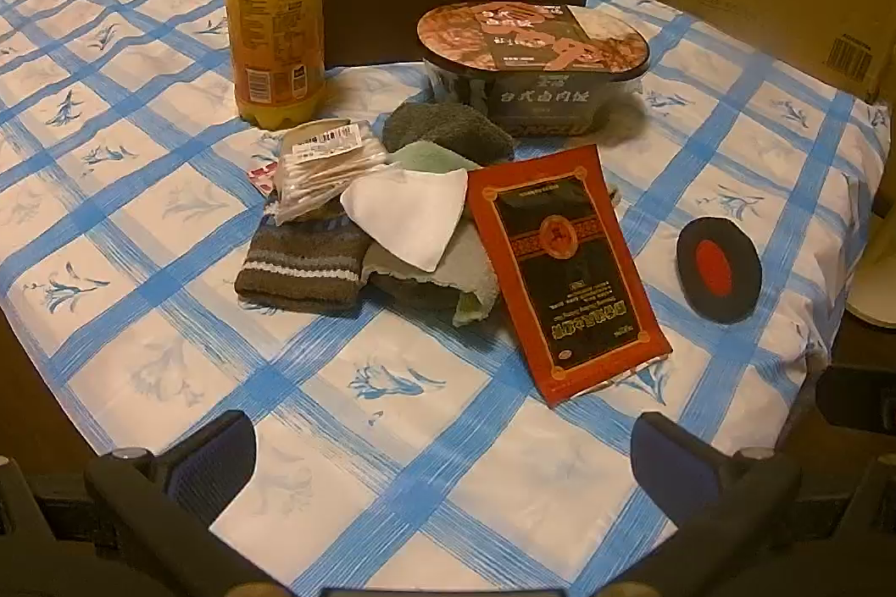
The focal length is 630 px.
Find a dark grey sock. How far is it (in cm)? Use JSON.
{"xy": [448, 132], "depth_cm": 46.8}
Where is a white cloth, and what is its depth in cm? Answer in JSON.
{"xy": [409, 217], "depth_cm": 39.7}
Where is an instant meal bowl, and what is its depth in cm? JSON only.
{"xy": [532, 64], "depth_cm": 49.6}
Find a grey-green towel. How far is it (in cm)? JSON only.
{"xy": [452, 280], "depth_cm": 38.6}
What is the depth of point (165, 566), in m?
0.06
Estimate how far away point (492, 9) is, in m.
0.56
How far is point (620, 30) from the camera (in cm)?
56.1
